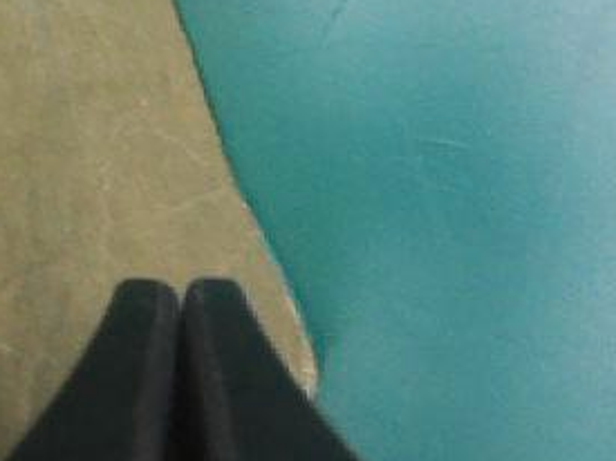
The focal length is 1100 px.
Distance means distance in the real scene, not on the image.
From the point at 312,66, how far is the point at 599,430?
0.341 ft

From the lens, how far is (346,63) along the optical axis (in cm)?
26.2

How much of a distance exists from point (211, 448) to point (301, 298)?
185 millimetres

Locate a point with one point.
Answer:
(180, 296)

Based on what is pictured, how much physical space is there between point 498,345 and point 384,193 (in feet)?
0.14

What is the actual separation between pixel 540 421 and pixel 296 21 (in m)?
0.11

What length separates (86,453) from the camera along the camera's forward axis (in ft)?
0.28

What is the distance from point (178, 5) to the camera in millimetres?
265

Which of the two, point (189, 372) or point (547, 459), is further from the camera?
point (547, 459)

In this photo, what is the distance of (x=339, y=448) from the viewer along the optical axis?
90 millimetres

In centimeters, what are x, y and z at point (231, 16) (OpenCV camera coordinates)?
(-1.8, -5.1, 26.4)

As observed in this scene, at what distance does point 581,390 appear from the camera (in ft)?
0.88

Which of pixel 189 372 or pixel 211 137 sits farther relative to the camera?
pixel 211 137

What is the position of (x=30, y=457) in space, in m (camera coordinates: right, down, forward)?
(-0.021, 0.017, 0.084)

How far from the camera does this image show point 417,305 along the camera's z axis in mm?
270

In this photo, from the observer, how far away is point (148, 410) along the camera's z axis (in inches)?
3.64

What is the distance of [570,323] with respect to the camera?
0.875 ft
